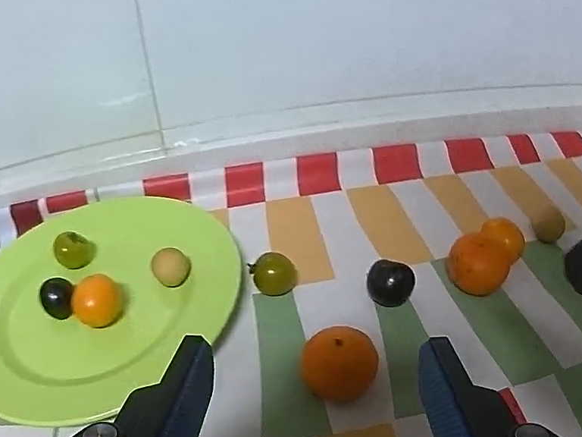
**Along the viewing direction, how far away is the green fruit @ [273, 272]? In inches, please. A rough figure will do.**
12

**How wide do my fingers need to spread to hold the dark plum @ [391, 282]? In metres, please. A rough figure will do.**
0.03

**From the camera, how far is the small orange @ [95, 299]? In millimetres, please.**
270

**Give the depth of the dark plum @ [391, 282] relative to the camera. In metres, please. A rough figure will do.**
0.28

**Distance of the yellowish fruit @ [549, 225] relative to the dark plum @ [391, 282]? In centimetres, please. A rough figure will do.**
14

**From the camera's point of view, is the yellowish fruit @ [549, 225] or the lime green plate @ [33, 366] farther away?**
yellowish fruit

